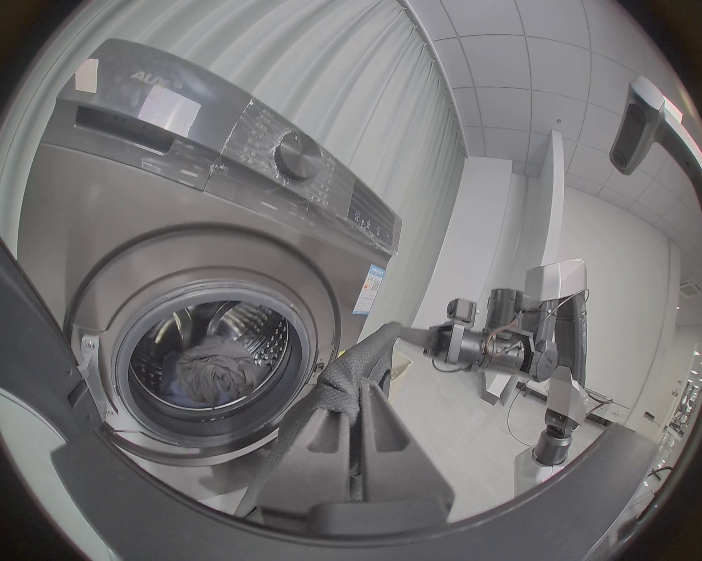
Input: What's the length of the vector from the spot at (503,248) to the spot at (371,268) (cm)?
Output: 258.9 cm
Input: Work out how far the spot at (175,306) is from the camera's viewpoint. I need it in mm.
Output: 164 mm
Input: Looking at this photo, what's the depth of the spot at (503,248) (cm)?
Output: 204.4 cm
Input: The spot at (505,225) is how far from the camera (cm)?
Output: 202.6 cm
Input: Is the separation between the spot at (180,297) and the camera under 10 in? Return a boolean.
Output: True
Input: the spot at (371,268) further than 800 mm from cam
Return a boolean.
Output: False
